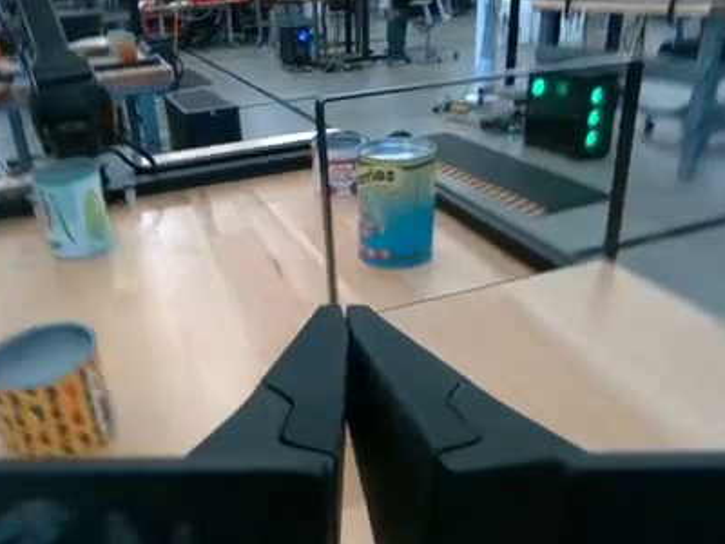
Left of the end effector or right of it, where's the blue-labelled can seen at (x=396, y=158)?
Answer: right
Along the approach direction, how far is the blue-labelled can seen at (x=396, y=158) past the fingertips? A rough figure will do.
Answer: approximately 371 mm
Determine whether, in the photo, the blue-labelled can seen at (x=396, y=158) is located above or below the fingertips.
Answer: above
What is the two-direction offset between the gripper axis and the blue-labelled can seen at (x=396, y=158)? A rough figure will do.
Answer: right by 69 mm, down by 55 mm
